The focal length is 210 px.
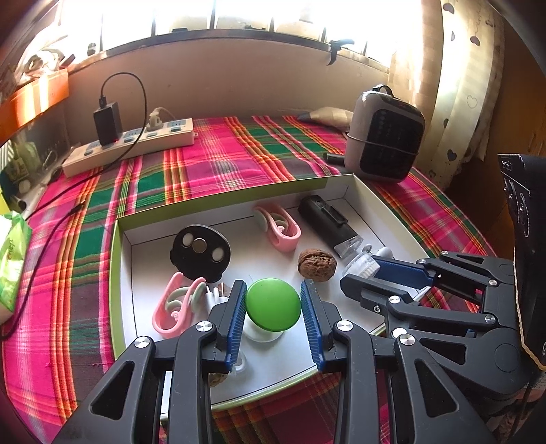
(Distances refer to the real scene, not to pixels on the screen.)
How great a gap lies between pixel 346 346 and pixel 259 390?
0.073m

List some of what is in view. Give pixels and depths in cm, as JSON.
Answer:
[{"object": "walnut", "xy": [317, 265], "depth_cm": 14.7}, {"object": "grey heater", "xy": [384, 135], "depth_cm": 23.0}, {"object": "charger", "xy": [107, 124], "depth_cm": 22.6}, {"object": "small white ribbed-cap jar", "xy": [362, 265], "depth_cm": 14.4}, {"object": "black disc", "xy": [200, 253], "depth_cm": 14.6}]

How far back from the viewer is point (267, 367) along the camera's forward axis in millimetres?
115

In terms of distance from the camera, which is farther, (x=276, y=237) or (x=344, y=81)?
(x=344, y=81)

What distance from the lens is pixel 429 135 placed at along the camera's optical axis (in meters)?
0.576

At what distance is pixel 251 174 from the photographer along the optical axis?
0.836 feet

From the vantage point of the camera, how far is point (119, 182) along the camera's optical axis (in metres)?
0.223

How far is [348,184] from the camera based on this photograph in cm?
22.6

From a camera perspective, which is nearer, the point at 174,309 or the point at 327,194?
the point at 174,309

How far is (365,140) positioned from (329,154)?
0.264 feet

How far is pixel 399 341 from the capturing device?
0.207ft

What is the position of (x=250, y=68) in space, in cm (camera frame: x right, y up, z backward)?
(-5.1, 38.4, -38.2)

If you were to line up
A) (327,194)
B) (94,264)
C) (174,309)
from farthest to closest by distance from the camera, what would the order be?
1. (327,194)
2. (94,264)
3. (174,309)

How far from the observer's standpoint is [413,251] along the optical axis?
165mm

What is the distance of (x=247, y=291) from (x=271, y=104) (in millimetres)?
505

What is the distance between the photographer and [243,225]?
0.193m

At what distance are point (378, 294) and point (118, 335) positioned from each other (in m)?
0.160

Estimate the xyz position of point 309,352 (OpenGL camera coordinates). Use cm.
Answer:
(2.5, -8.1, -12.5)
